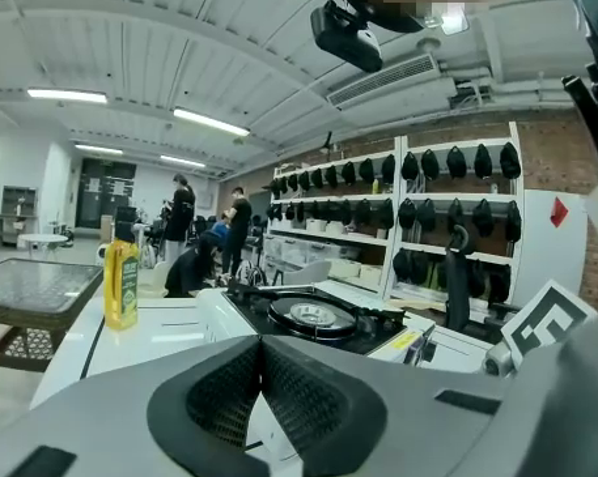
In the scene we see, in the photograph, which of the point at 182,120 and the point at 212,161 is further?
the point at 212,161

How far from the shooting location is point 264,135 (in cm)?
383.5

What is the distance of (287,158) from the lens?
405.4 centimetres

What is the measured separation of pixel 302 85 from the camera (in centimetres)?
203.2

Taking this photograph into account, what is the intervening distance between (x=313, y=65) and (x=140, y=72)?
228.2cm

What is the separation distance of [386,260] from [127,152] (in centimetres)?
570.0

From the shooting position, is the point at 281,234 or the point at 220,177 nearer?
the point at 281,234

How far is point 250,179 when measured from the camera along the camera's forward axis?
471.1 centimetres

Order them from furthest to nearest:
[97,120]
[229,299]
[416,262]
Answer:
[97,120] > [416,262] > [229,299]

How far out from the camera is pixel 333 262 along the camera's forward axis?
2147 mm

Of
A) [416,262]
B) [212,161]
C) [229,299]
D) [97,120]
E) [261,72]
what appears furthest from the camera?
[212,161]

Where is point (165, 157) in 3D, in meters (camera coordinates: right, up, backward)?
(-3.207, 2.058, -3.961)

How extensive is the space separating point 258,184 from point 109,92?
139.14 inches

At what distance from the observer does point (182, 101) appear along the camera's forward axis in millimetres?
2477

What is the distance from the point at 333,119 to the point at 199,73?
215.5 cm

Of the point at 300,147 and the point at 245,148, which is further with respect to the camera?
the point at 245,148

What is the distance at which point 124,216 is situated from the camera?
0.749ft

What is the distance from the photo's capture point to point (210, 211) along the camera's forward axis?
15.679 feet

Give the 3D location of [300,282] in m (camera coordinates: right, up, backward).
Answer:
(0.017, -0.393, -1.742)

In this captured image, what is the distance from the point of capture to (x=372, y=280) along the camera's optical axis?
6.474 feet

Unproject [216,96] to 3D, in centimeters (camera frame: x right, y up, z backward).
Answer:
(-116.1, 220.8, -245.5)

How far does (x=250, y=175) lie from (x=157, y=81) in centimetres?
298.4

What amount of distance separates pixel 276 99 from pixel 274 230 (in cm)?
206.0
